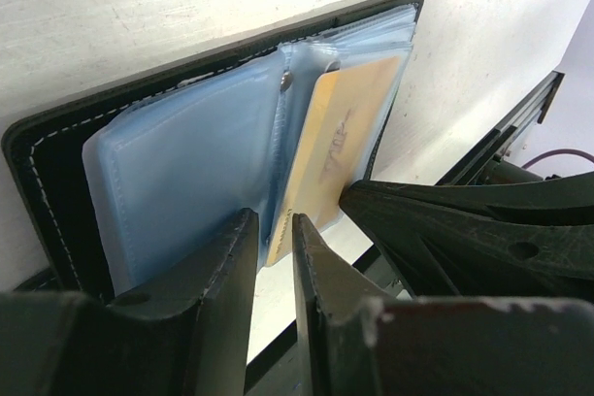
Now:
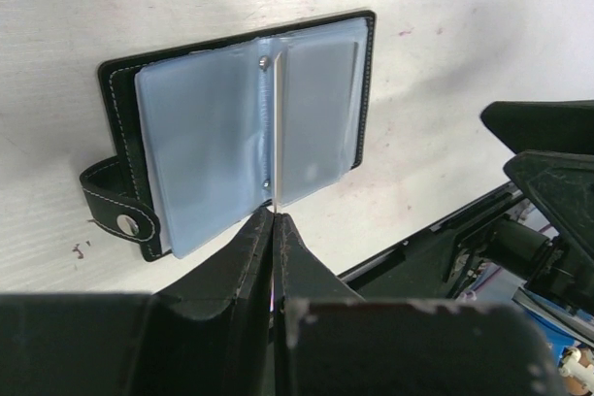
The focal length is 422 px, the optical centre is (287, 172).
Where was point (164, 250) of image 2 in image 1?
hidden
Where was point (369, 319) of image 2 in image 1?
on the gripper
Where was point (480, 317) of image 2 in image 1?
on the gripper
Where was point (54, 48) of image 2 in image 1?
out of view
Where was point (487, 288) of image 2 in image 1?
hidden
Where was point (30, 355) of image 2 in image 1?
on the gripper
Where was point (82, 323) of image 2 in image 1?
on the gripper
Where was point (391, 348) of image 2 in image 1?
on the gripper
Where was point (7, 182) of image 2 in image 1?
out of view
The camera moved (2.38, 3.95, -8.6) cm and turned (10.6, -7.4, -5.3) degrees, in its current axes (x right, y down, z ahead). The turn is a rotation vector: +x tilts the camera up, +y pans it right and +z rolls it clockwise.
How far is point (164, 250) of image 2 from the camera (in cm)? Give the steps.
Same point in image 1: hidden, so can't triangulate
Depth by eye ≈ 21.3 cm
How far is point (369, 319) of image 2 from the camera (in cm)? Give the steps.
Same point in image 1: it moves with the camera, so can't triangulate
Depth by eye ≈ 3.2 cm
